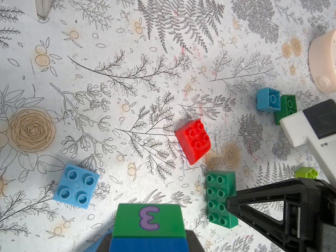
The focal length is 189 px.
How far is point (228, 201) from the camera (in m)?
0.23
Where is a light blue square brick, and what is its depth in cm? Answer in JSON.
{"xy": [76, 186], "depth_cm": 17.3}
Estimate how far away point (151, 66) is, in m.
0.24
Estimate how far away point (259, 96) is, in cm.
31.4
